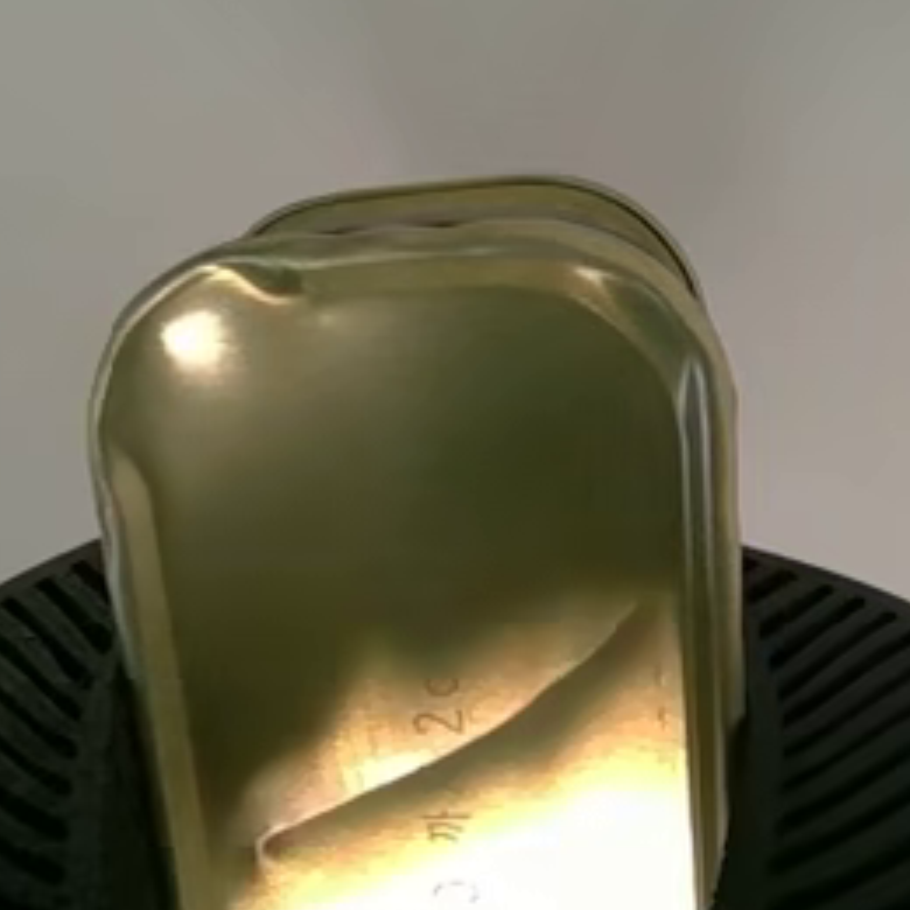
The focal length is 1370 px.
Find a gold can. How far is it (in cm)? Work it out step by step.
Pixel: (414, 425)
Edges: (147, 746), (741, 706)
Size in the image = √((741 − 147)² + (746 − 706)²) = 595 px
Real size ≈ 4.6 cm
Depth = focal length × real size ÷ size in the image = 1370 × 4.6 ÷ 595 = 10.6 cm
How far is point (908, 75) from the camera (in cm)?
29.2
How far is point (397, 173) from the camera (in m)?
0.249
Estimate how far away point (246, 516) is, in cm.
10.2
